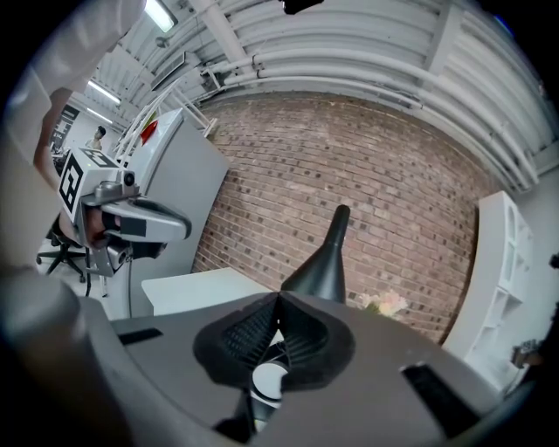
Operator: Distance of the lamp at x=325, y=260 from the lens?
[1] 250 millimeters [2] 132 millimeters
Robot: [1] 250 millimeters
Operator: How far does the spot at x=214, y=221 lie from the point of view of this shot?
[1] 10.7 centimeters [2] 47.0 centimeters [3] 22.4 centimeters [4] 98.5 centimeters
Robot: [4] 98.5 centimeters
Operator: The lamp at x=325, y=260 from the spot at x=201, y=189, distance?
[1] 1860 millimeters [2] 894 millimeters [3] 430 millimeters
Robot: [2] 894 millimeters
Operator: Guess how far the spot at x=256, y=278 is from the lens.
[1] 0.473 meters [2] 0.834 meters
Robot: [2] 0.834 meters
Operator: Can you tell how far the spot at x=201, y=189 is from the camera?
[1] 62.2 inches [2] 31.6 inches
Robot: [2] 31.6 inches
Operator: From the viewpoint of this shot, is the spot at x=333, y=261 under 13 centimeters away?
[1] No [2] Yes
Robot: [1] No
